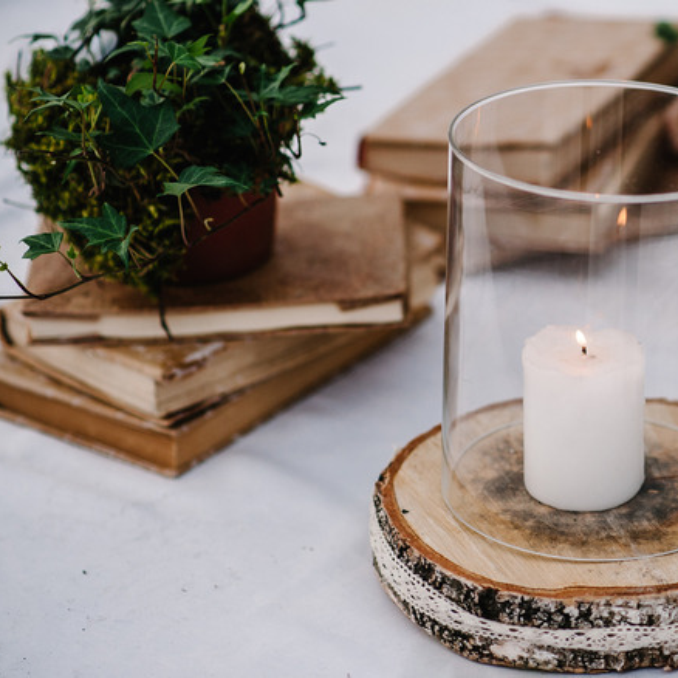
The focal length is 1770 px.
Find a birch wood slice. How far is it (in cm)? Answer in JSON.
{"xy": [602, 596], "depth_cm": 76.3}
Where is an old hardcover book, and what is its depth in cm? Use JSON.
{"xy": [205, 361], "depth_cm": 91.2}
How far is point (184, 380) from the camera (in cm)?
90.6
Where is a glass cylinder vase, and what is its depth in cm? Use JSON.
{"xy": [601, 318], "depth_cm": 82.6}
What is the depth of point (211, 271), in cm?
92.4
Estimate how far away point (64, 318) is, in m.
0.905
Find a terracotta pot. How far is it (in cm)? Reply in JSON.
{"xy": [229, 237], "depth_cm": 91.2}
